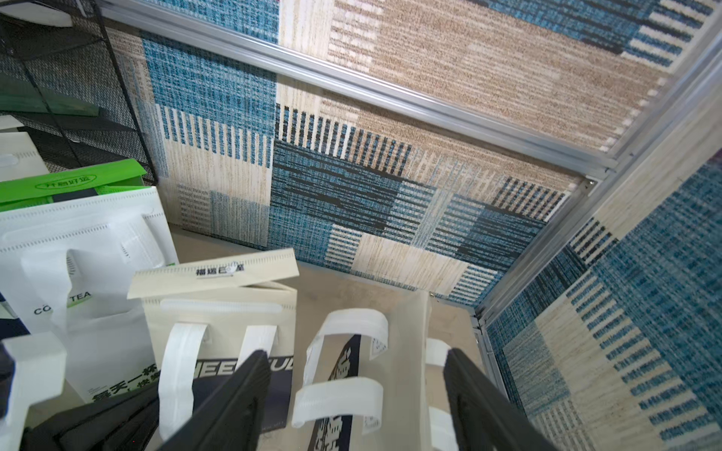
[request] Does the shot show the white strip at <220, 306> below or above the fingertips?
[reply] above
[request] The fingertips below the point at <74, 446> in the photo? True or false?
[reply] false
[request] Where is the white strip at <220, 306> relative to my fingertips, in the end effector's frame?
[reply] 11.7 cm left, 6.7 cm down, 10.0 cm forward
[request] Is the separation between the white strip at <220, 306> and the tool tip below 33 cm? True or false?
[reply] true
